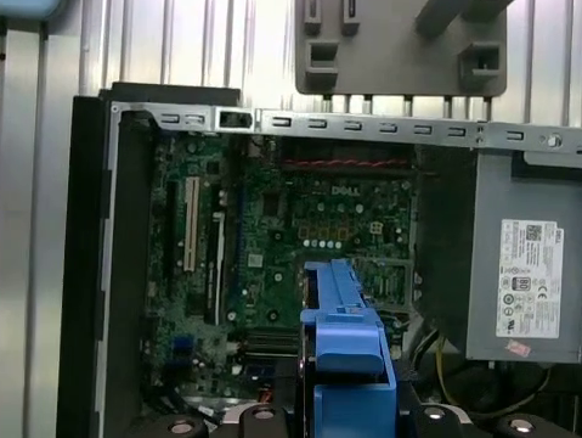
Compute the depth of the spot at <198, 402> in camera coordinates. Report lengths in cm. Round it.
46 centimeters
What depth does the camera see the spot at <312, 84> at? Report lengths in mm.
464 millimeters
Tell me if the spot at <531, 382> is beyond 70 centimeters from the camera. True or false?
False
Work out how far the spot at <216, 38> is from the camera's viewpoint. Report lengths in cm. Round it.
47 centimeters
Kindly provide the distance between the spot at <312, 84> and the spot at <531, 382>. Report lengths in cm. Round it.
34 centimeters
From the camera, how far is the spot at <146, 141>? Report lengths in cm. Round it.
42 centimeters
